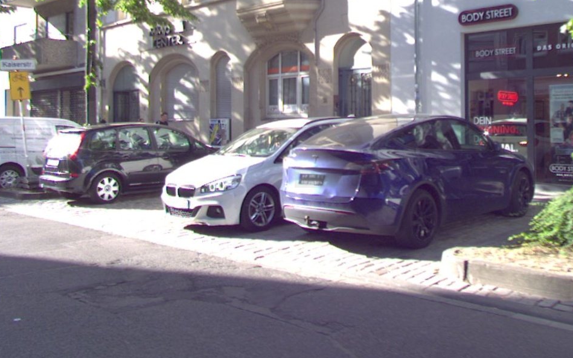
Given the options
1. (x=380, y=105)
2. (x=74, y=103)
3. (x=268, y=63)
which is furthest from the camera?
(x=74, y=103)

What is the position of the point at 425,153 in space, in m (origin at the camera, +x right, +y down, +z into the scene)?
(1.77, -0.31, 7.48)

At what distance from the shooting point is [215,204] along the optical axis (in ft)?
27.6

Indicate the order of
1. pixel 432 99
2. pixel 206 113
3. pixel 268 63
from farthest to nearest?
pixel 206 113, pixel 268 63, pixel 432 99

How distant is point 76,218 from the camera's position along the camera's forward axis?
1122 centimetres

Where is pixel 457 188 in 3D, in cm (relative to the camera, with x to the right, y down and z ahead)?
(225, 12, 777)

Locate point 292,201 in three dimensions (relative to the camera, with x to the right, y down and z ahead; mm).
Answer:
(92, 256, 7454)

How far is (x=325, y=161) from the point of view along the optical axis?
7.10 meters

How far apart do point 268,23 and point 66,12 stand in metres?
14.1

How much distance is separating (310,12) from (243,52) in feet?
10.2

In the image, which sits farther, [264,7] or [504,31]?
[264,7]

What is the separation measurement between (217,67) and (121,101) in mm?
6836

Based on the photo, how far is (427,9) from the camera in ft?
44.5

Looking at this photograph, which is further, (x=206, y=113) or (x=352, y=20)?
(x=206, y=113)

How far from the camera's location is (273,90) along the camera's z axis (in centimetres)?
1866

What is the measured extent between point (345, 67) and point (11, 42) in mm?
22105

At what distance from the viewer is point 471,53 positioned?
13111mm

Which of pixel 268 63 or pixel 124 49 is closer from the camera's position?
pixel 268 63

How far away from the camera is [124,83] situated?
24.0 m

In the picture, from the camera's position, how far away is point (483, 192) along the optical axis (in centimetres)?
826

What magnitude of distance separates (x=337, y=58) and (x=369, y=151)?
30.5 feet

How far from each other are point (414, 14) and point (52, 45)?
1742 centimetres

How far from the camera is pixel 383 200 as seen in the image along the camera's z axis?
674 centimetres
